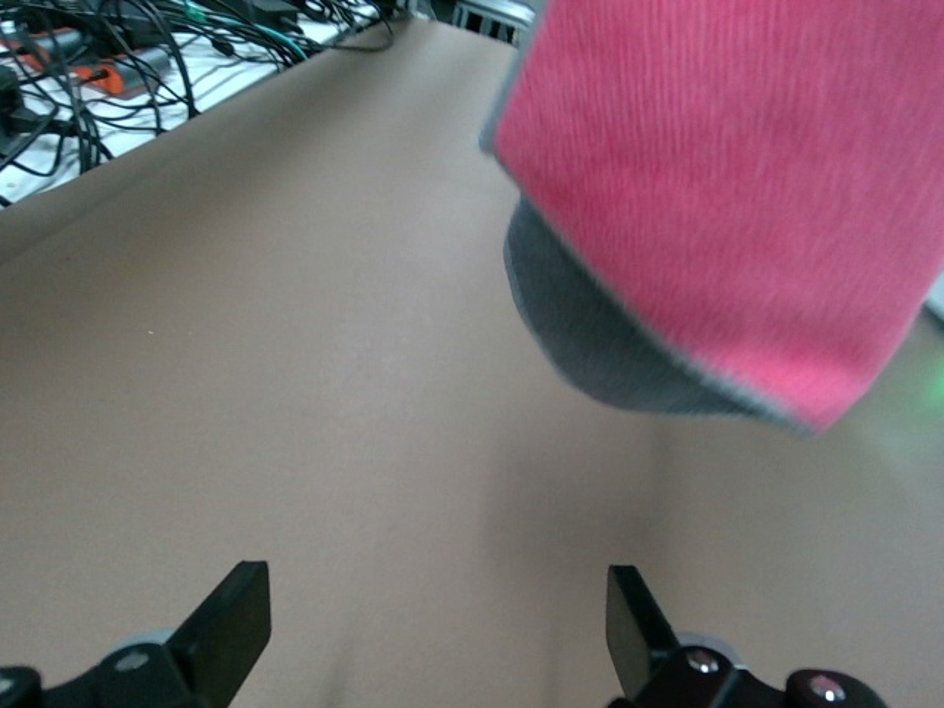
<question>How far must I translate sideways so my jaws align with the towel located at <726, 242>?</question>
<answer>For the towel located at <726, 242>: 6.9 cm to the right.</answer>
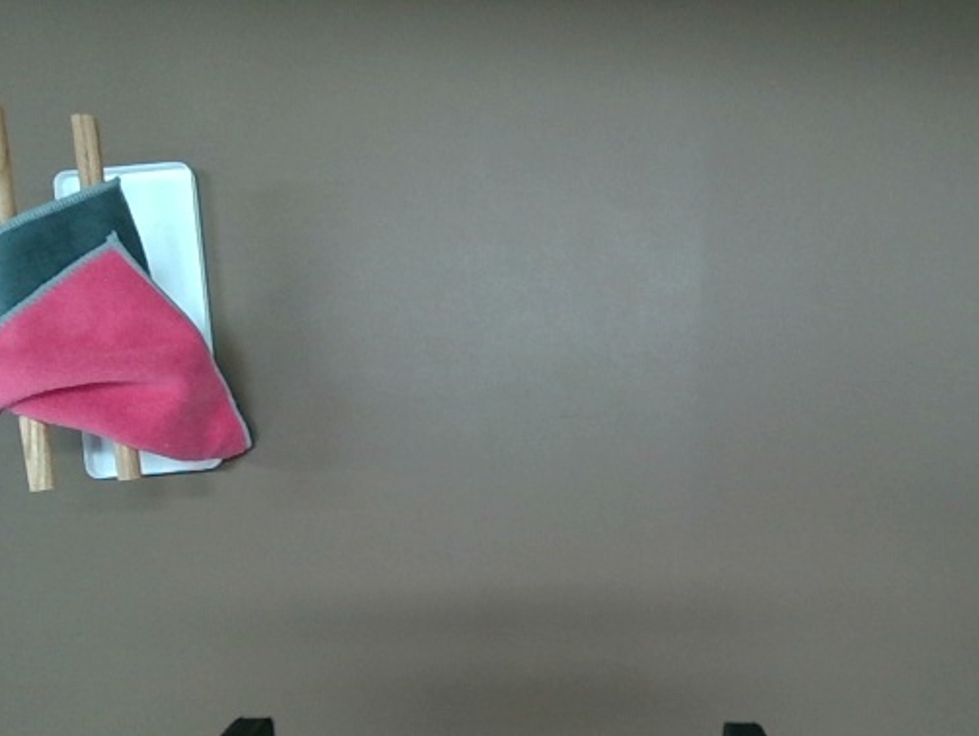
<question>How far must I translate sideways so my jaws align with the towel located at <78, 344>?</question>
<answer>For the towel located at <78, 344>: 29.1 cm to the left.</answer>
